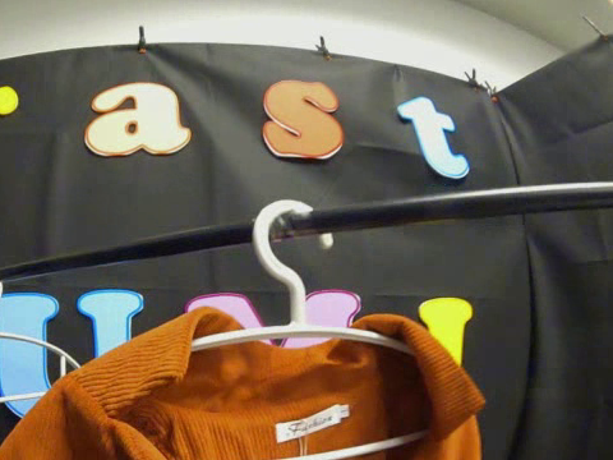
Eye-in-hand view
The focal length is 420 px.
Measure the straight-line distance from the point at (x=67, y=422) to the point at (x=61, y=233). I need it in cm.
65.3 cm.
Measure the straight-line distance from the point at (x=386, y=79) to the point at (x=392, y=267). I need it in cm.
58.8 cm.
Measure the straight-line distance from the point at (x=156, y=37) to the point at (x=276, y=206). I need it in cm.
108.2 cm.
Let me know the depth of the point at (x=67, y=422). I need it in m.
0.157 m.
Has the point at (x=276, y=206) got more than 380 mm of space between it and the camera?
No.
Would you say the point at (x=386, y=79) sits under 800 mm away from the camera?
No.
